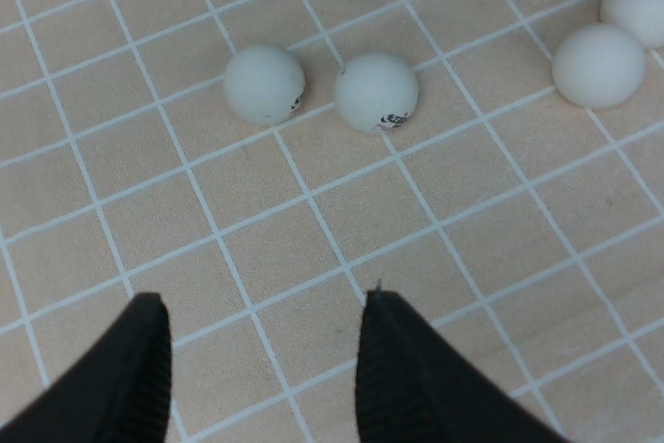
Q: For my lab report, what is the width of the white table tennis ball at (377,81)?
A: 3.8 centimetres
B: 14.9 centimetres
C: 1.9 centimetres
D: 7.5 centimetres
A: A: 3.8 centimetres
